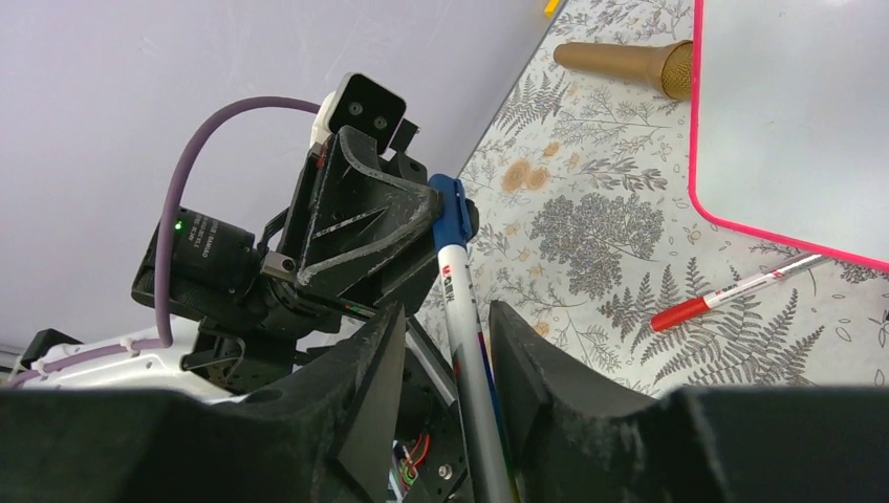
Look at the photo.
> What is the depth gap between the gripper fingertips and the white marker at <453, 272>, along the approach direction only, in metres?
0.005 m
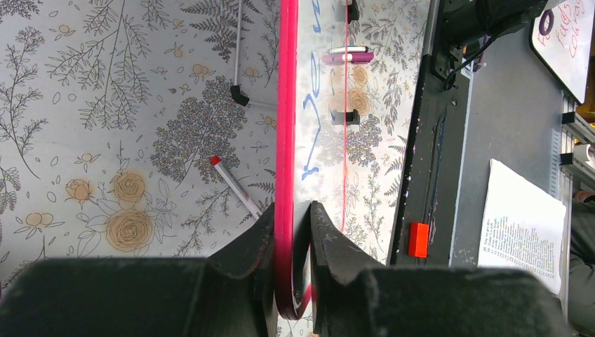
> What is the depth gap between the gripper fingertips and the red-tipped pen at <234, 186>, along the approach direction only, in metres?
0.117 m
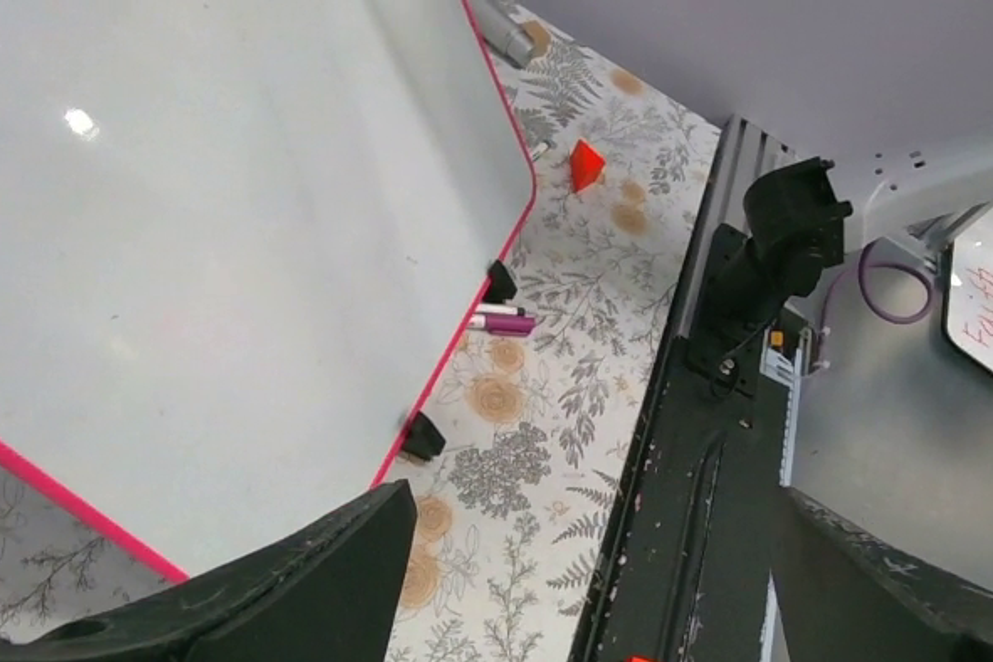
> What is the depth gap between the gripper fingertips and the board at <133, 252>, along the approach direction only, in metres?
0.156 m
